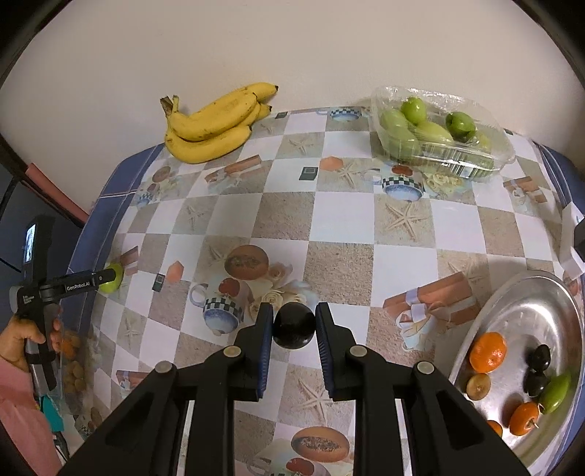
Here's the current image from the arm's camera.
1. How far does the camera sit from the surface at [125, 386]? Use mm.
211 mm.
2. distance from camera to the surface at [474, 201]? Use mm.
197 mm.
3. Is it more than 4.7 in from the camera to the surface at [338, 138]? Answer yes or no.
Yes.
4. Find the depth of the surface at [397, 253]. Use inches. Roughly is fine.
8 in.
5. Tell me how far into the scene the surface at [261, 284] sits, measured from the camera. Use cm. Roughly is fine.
23 cm.
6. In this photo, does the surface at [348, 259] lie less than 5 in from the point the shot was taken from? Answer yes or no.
No.
